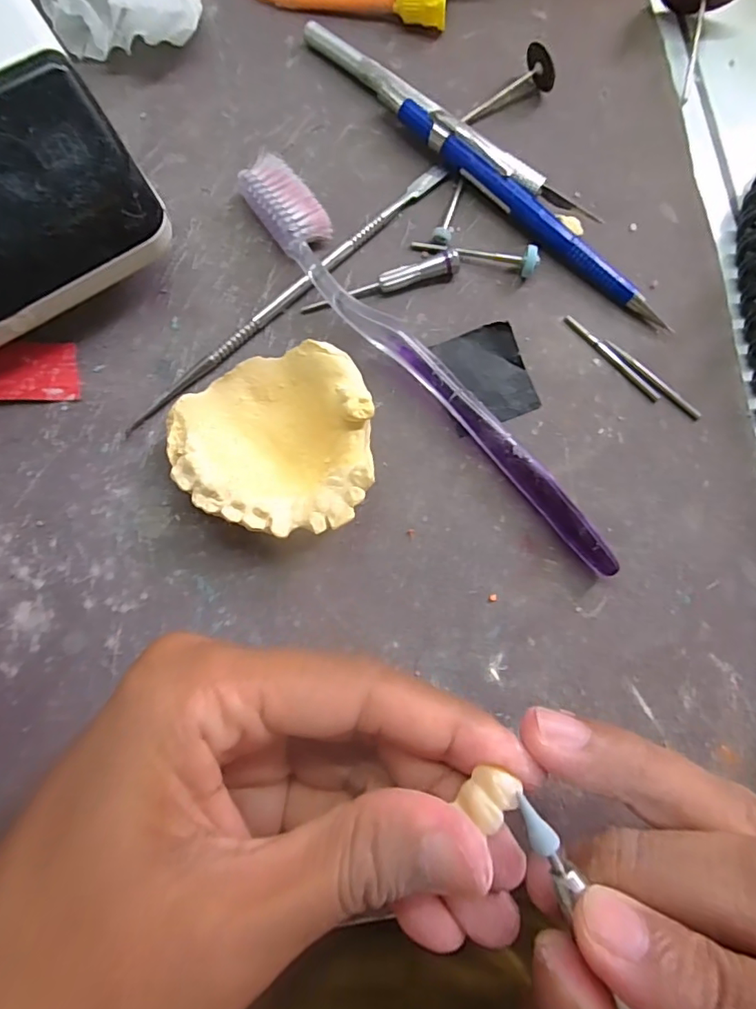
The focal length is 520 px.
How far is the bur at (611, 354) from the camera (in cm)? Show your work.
Opposite edges: (565, 317), (659, 400)
Actual size across the view ≈ 4.6 cm
Apparent size = √((659 - 565)² + (400 - 317)²) = 125 px
Distance = focal length · actual size / apparent size = 520 · 4.6 / 125 = 19.1 cm
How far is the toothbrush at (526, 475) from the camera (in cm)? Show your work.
Opposite edges: (254, 163), (604, 577)
Actual size across the view ≈ 18.8 cm
Apparent size = √((604 - 254)² + (577 - 163)²) = 542 px
Distance = focal length · actual size / apparent size = 520 · 18.8 / 542 = 18.0 cm
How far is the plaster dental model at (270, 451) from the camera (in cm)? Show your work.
Opposite edges: (167, 438), (370, 438)
Actual size across the view ≈ 6.6 cm
Apparent size = 370 - 167 = 203 px
Distance = focal length · actual size / apparent size = 520 · 6.6 / 203 = 16.9 cm
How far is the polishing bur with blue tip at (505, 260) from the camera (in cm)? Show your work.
Opposite edges: (411, 249), (539, 253)
Actual size across the view ≈ 4.7 cm
Apparent size = √((539 - 411)² + (253 - 249)²) = 128 px
Distance = focal length · actual size / apparent size = 520 · 4.7 / 128 = 19.1 cm
